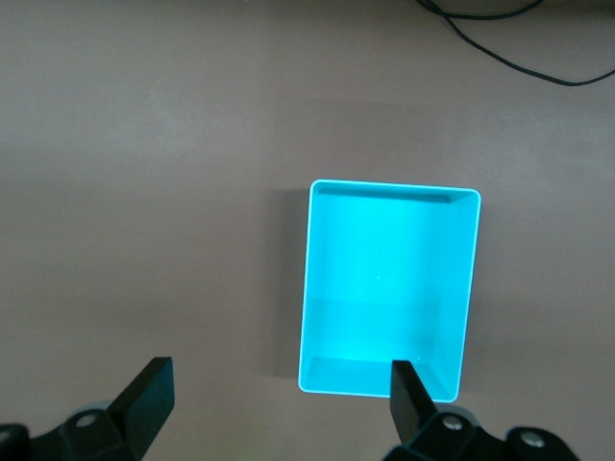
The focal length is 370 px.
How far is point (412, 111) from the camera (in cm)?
60.7
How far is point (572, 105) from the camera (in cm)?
59.7
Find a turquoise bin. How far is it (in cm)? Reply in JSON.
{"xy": [391, 247], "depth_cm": 63.0}
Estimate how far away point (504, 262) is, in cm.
62.5
